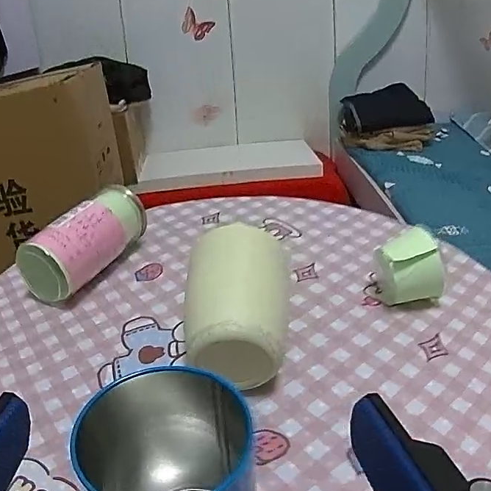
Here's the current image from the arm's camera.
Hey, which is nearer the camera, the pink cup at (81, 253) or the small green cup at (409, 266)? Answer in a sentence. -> Of the pink cup at (81, 253) and the small green cup at (409, 266), the lower depth value goes to the small green cup.
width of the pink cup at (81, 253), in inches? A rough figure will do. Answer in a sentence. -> Edge to edge, the pink cup at (81, 253) spans 3 inches.
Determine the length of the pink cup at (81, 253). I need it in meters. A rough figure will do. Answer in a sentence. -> A ruler laid along the pink cup at (81, 253) would read about 0.15 meters.
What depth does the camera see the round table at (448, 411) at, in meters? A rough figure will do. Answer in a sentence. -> In this image, the depth of the round table at (448, 411) is roughly 0.26 meters.
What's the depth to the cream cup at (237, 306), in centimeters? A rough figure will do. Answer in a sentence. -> The cream cup at (237, 306) is at a depth of 28 centimeters.
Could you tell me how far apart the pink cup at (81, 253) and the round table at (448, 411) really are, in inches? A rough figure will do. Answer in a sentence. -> The pink cup at (81, 253) and the round table at (448, 411) are 13 inches apart.
